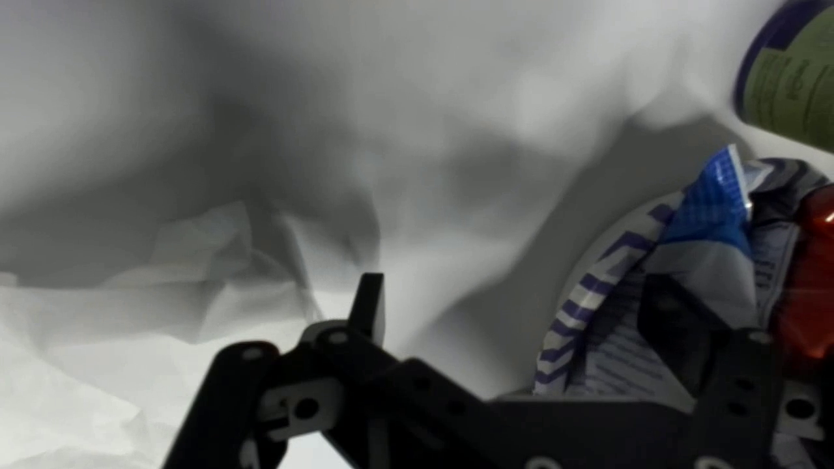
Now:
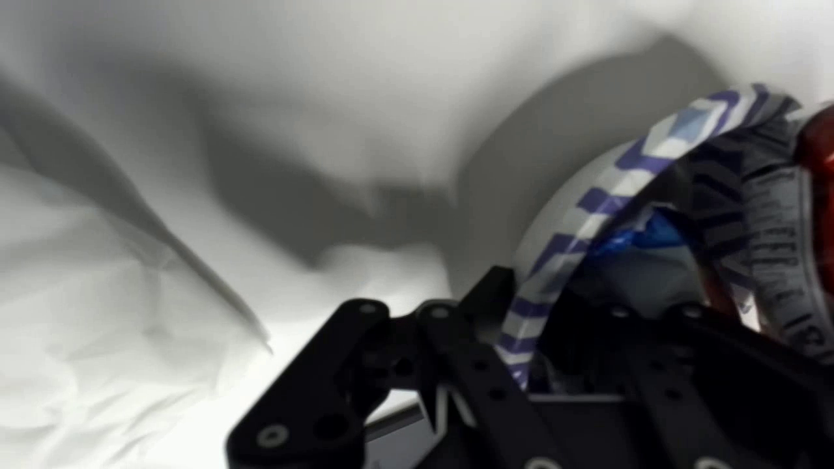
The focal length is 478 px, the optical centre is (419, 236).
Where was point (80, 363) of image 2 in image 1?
hidden
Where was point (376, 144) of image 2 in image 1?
[466, 257]
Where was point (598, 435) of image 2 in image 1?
on the gripper
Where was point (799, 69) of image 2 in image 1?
hidden
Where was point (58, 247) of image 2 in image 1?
[259, 307]
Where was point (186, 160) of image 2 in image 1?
[343, 254]
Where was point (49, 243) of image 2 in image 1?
[256, 304]
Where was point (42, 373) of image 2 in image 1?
hidden
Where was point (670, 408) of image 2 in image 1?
on the gripper
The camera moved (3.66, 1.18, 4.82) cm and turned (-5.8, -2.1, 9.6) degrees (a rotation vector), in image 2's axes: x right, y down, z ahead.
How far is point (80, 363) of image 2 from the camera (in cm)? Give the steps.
In image 1: hidden, so can't triangulate
Estimated depth ≈ 12.1 cm
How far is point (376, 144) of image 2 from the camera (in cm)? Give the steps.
In image 1: (466, 257)
Lens distortion: small
Corrected for the turn = (466, 257) rotated by (5.8, 2.1, -9.6) degrees = (483, 199)
Shift in x = 483 - 376 = 107 px
Pixels from centre = 483 - 419 = 64 px
Depth = (focal length × move right - pixels from centre × move ahead) / shift = (478 × 3.66 - 64 × 4.82) / 107 = (1749.48 - 308.48) / 107 = 1441 / 107 = 13.5 cm
